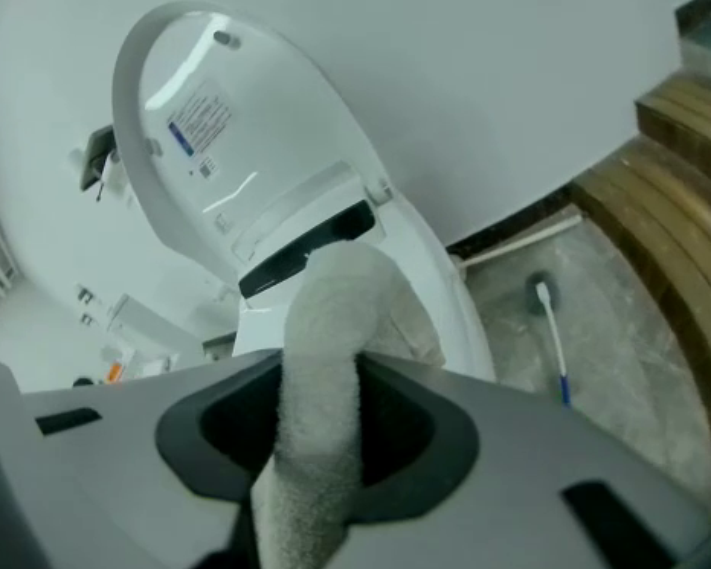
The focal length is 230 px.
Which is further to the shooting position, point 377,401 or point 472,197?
point 472,197

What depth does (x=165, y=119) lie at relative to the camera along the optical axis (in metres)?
0.267

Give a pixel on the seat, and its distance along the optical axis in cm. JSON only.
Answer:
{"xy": [447, 298], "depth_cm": 24.8}

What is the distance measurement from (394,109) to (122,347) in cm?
191.3

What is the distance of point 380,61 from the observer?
0.335 m

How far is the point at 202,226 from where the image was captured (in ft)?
1.322

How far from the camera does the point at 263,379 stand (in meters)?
0.078

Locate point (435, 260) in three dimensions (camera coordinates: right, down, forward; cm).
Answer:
(9.5, -2.7, 27.1)

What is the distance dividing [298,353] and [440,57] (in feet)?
1.885

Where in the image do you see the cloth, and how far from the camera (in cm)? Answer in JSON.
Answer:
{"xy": [325, 359], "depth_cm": 8.4}

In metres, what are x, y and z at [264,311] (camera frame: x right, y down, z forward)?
(-0.164, 0.054, 0.402)

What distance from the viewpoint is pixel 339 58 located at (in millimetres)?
327

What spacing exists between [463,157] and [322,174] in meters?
0.391

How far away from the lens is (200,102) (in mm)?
255

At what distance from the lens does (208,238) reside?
419 millimetres

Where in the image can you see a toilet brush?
(545,302)

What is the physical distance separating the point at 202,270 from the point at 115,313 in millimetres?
405

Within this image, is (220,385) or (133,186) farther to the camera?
(133,186)

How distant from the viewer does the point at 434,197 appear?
58.9cm

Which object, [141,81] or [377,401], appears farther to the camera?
[141,81]
